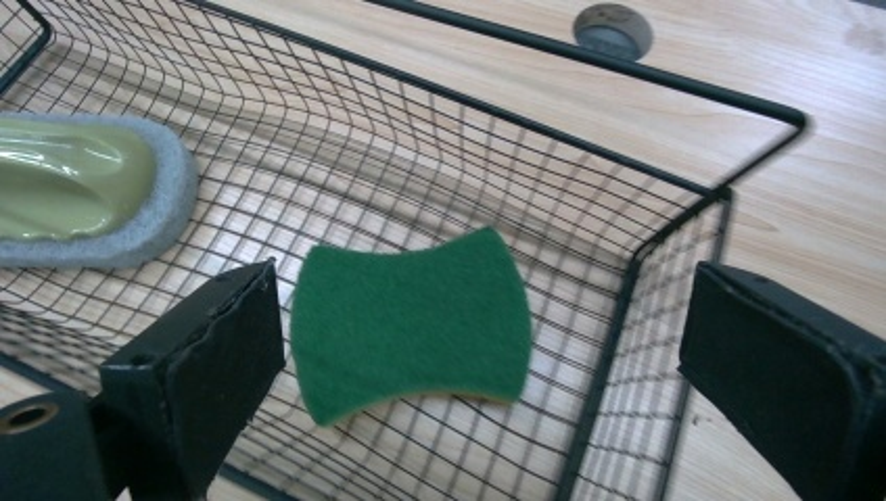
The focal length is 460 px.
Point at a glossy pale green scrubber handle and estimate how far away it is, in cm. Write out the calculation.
Pixel: (78, 170)
Edges: (78, 124), (78, 236)
Size in the image = 236 - 124 = 112 px
Real size ≈ 5.1 cm
Depth = focal length * real size / size in the image = 460 * 5.1 / 112 = 20.9 cm
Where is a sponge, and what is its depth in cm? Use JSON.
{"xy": [410, 318], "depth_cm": 20.9}
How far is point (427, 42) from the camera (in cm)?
27.6
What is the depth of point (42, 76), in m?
0.267
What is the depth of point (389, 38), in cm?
27.8
